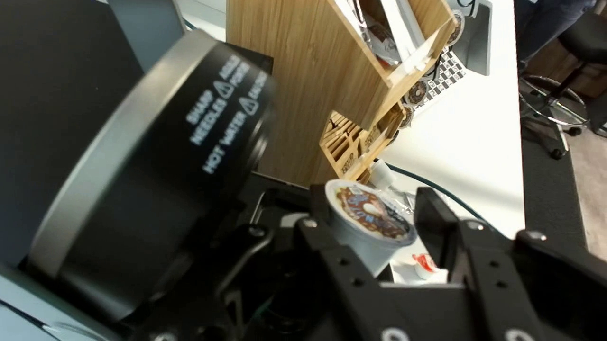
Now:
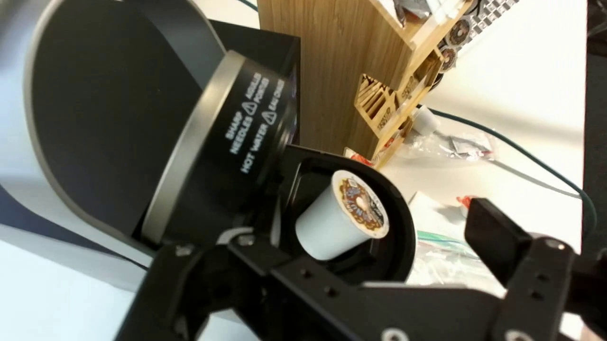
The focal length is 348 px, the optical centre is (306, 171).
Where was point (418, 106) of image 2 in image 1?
[375, 159]
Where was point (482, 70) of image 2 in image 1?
[433, 133]
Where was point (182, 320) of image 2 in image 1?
on the gripper
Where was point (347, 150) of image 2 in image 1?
hidden
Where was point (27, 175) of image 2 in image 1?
out of view
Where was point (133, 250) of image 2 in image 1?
[15, 287]
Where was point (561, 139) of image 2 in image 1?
[504, 203]
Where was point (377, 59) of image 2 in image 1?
[350, 95]
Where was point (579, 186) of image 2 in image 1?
hidden
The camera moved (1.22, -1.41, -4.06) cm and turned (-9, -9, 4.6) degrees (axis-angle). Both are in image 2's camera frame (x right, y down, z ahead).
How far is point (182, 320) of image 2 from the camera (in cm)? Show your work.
Match in image 1: it moves with the camera, so can't triangulate
Depth ~ 8.6 cm
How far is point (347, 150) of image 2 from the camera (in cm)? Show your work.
Match in image 1: hidden, so can't triangulate
Depth ~ 49.0 cm
